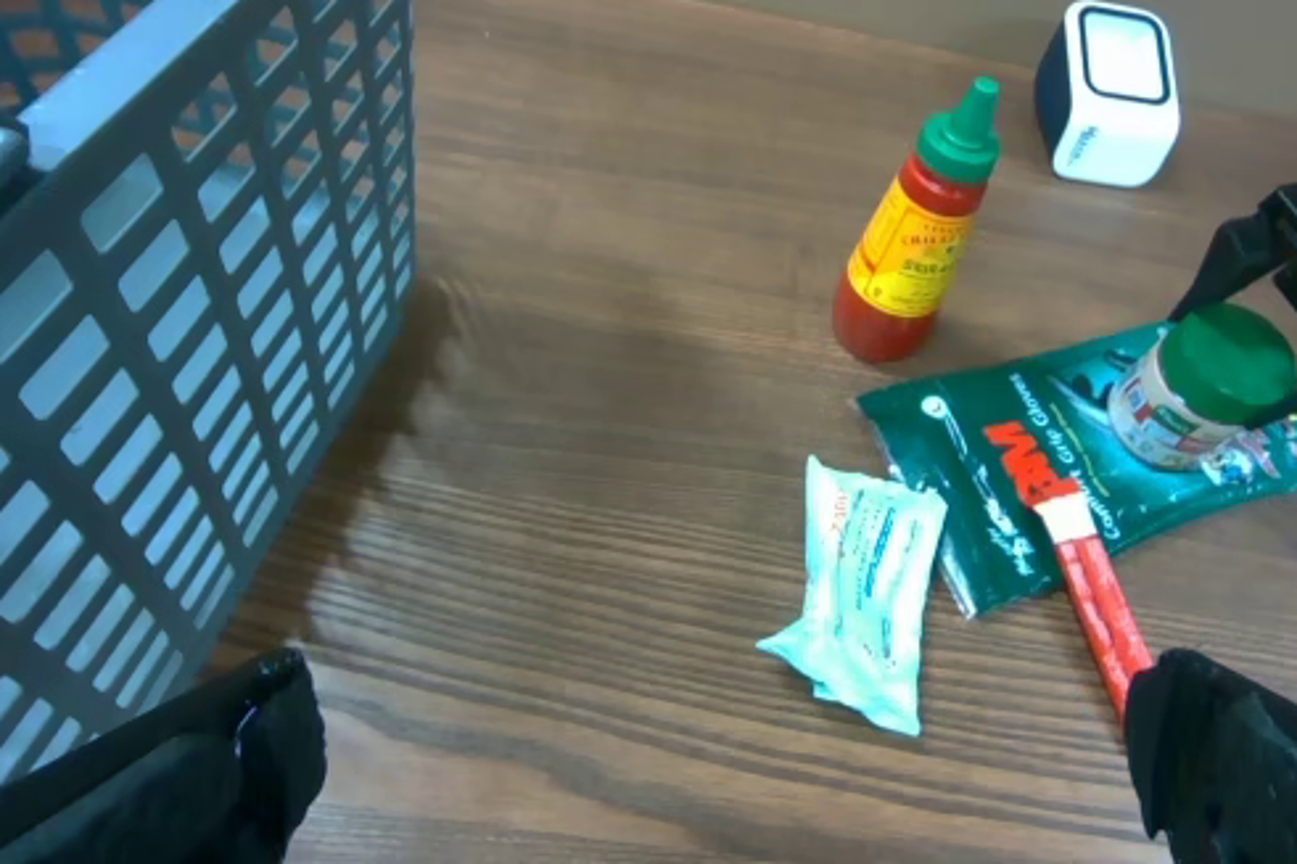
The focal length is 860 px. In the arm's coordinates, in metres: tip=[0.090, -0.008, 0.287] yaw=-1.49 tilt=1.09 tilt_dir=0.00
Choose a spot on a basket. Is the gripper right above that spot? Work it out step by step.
Basket: pixel (149, 62)
Where the gripper would land: below the image
Error right in the image ≈ -0.126 m
Error up in the image ≈ 0.139 m
Image right, in the arm's axes = (cos(yaw), sin(yaw)) = (cos(-1.49), sin(-1.49)) = (0.081, -0.997)
Image up, in the arm's axes = (-sin(yaw), cos(yaw)) = (0.997, 0.081)
Move = error right · image right + error up · image up = -0.126 · (0.081, -0.997) + 0.139 · (0.997, 0.081) = (0.128, 0.137) m
Target = tip + move = (0.090, -0.008) + (0.128, 0.137) = (0.218, 0.129) m
Length of the move = √(0.128² + 0.137²) = 0.187 m
Lined up (within 0.02 m)? 0.187 ≥ 0.02, so no
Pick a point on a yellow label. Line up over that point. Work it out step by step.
Yellow label: pixel (902, 268)
Where the gripper would land: below the image
Error right in the image ≈ 0.127 m
Error up in the image ≈ 0.301 m
Image right, in the arm's axes = (cos(yaw), sin(yaw)) = (cos(-1.49), sin(-1.49)) = (0.081, -0.997)
Image up, in the arm's axes = (-sin(yaw), cos(yaw)) = (0.997, 0.081)
Move = error right · image right + error up · image up = 0.127 · (0.081, -0.997) + 0.301 · (0.997, 0.081) = (0.310, -0.102) m
Target = tip + move = (0.090, -0.008) + (0.310, -0.102) = (0.400, -0.110) m
Length of the move = √(0.310² + (-0.102)²) = 0.326 m
Already lined up (within 0.02 m)? 0.326 ≥ 0.02, so no
